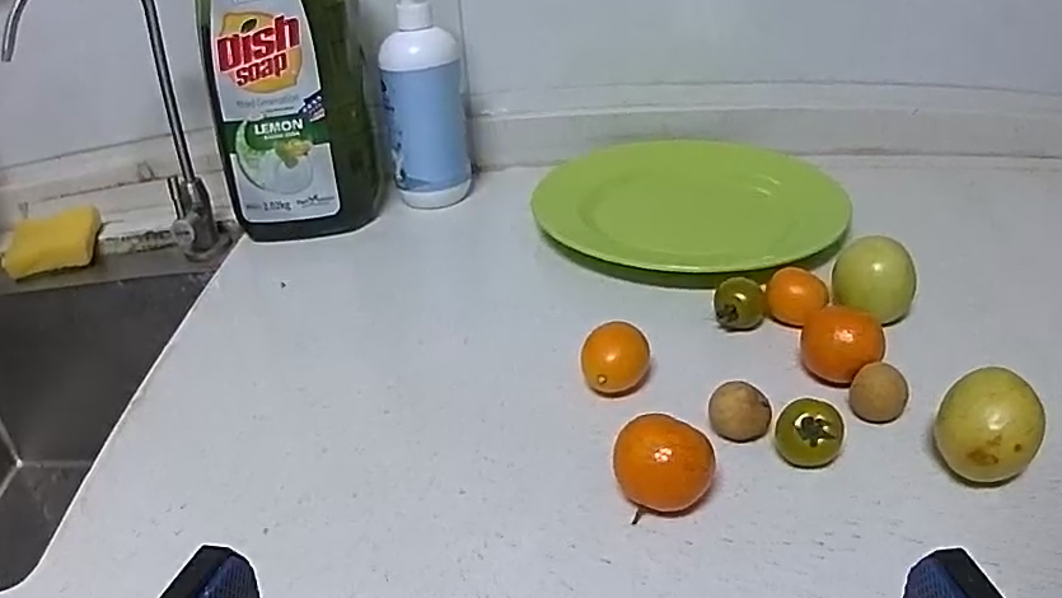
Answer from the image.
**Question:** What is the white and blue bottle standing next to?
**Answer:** The dish soap bottle

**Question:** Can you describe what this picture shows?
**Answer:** A pale countertop beside a metal sink holds a green plate, two bottles and a scatter of orange, green and brown round fruits, with a yellow sponge by the tap and two dark gripper tips at the bottom edge.

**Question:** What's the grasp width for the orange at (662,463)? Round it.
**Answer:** 4 cm

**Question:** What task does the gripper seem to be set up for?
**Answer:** It seems to be set up to pick up the fruit, perhaps to put it on the plate.

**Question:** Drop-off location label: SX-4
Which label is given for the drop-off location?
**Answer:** The drop-off location label is SX-4.

